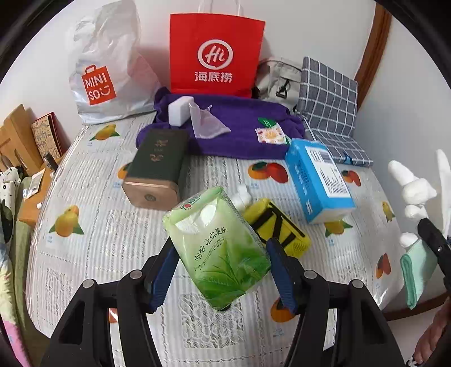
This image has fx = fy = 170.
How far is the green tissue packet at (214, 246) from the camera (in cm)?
10.6
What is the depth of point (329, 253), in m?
0.242
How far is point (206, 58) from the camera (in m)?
0.326
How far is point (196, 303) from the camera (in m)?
0.186
